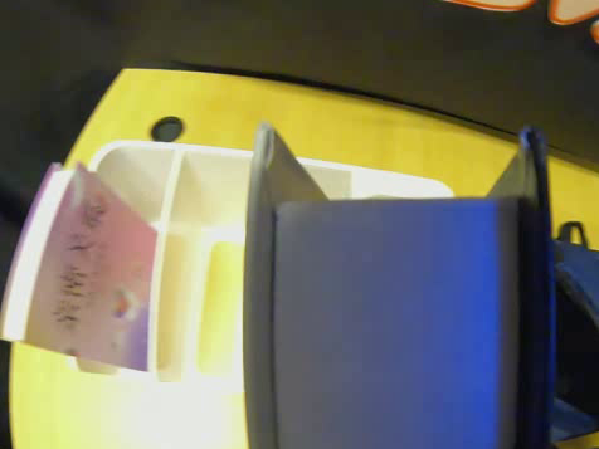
### Estimate how far from the lens the pink-and-white book is. Round it.
Around 0.30 metres.

